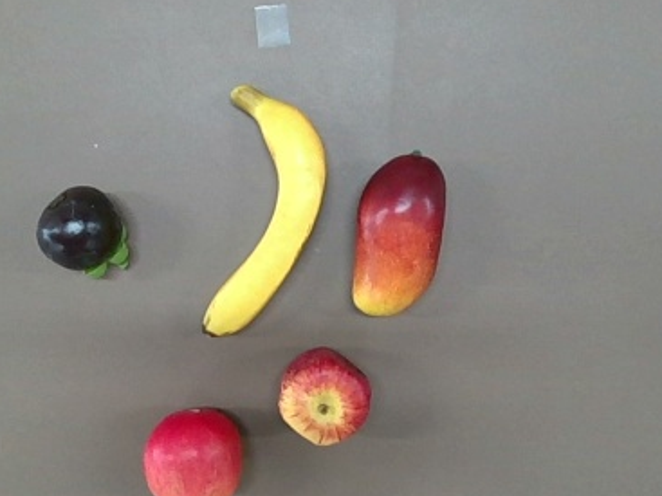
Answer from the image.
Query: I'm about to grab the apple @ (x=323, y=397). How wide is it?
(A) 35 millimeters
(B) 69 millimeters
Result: B
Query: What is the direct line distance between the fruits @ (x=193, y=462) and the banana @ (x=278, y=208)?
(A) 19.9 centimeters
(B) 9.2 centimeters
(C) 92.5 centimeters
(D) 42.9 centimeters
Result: A
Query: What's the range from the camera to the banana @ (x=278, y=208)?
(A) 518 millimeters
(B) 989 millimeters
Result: A
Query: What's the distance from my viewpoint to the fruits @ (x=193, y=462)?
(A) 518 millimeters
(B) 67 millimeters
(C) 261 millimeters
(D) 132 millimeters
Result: A
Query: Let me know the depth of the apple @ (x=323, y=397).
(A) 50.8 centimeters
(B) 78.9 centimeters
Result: A
